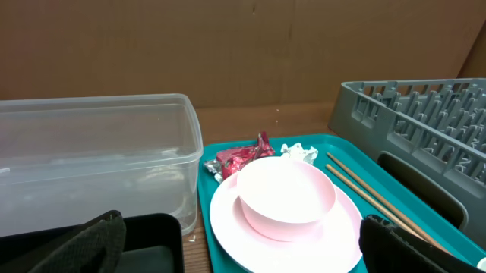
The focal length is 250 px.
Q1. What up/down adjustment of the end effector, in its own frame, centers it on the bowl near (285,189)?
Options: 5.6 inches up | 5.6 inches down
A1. 5.6 inches down

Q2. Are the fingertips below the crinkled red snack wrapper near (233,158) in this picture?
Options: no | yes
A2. yes

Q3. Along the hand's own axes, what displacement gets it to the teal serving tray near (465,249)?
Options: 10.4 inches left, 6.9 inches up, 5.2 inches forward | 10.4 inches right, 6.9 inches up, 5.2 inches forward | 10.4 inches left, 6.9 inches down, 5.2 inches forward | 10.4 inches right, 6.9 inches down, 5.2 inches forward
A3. 10.4 inches right, 6.9 inches down, 5.2 inches forward

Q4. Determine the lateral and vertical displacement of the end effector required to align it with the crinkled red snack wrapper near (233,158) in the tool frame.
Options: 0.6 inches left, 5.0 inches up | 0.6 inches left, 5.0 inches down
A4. 0.6 inches left, 5.0 inches down

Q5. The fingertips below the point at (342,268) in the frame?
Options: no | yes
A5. no

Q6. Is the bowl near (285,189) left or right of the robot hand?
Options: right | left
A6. right

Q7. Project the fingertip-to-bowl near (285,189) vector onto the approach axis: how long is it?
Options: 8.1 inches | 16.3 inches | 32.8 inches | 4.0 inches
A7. 8.1 inches

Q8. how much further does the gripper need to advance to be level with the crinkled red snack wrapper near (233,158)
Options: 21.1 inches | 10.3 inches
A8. 10.3 inches

